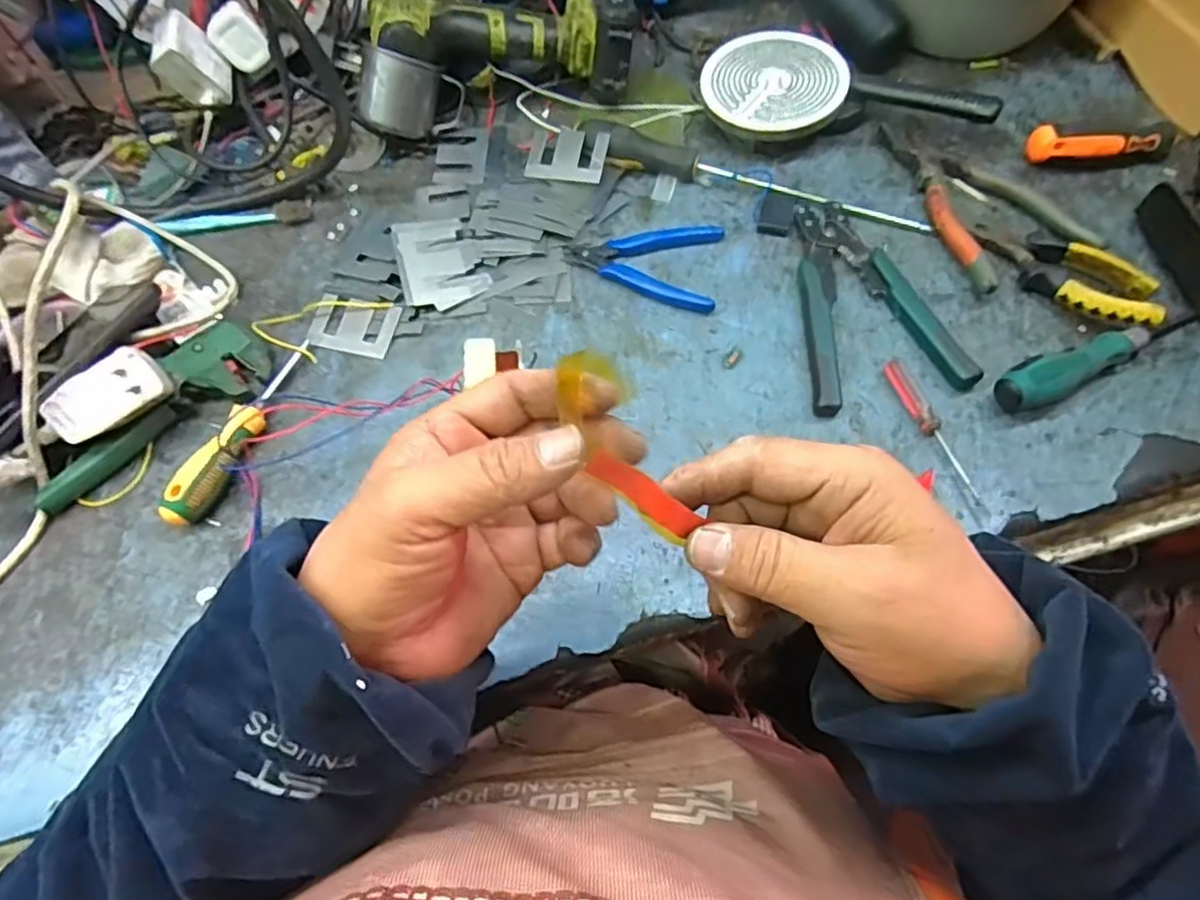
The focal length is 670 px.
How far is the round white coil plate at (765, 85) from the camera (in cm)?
57.6
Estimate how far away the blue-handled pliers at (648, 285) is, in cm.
52.1
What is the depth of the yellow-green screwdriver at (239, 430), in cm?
46.3
